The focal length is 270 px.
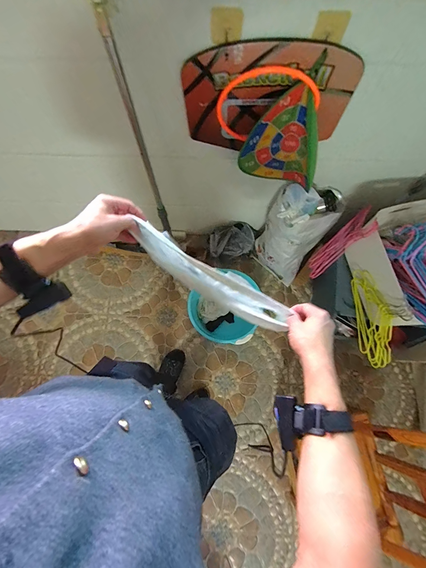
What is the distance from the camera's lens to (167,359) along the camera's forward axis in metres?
1.317

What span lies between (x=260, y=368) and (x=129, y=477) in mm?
1151

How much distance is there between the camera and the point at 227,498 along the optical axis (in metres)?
1.231

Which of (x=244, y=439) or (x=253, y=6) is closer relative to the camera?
(x=253, y=6)

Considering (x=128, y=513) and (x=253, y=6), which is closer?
(x=128, y=513)

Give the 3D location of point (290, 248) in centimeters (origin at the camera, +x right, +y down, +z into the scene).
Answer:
(31.3, -14.2, 108.4)

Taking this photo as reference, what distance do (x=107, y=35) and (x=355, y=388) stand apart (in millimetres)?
1559

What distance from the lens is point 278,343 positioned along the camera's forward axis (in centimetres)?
137.2

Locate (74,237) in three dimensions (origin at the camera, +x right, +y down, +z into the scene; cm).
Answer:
(-19.6, -6.5, 38.0)

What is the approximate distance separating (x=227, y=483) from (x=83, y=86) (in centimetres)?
158.9

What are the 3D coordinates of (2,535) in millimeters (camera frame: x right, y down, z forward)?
(-105, 126, 135)

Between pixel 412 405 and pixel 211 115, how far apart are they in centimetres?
150.9

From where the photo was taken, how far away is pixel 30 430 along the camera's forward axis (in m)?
0.219

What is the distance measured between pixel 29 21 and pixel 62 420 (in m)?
0.732

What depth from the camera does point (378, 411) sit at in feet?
4.405

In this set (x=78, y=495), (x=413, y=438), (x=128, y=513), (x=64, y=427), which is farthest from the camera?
(x=413, y=438)

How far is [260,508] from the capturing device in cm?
120.9

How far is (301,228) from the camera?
3.226ft

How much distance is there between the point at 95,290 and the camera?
144.6 centimetres

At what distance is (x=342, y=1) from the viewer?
487mm

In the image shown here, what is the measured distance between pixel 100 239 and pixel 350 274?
36.30 inches

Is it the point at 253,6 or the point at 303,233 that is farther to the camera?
the point at 303,233

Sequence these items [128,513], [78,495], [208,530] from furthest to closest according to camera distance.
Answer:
[208,530]
[128,513]
[78,495]
